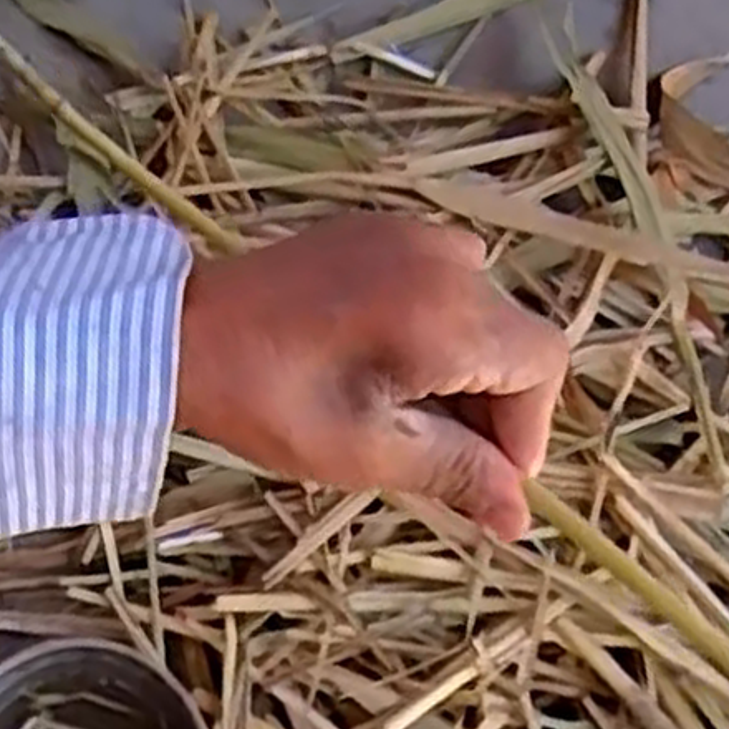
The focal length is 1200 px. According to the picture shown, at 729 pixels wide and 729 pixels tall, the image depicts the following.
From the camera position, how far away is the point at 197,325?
337mm

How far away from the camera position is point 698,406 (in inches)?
33.25

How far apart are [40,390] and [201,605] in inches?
19.48

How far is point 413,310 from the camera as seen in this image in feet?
1.082

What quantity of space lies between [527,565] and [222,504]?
19.8cm

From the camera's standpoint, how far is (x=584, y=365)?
0.863 m

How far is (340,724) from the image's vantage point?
80.9 cm

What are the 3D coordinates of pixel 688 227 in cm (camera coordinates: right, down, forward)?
(25.5, -11.1, 98.3)

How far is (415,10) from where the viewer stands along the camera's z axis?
3.540ft

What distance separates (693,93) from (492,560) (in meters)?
0.516

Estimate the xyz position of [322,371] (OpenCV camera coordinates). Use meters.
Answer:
(-0.012, 0.002, 0.340)

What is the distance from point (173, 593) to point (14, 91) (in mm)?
446

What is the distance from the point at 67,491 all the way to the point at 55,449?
31 mm

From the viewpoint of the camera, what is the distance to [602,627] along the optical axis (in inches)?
30.76

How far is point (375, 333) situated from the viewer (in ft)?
1.087

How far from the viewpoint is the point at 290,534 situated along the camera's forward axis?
2.623 feet

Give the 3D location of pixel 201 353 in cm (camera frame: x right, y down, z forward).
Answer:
(-4.5, -0.3, 33.2)
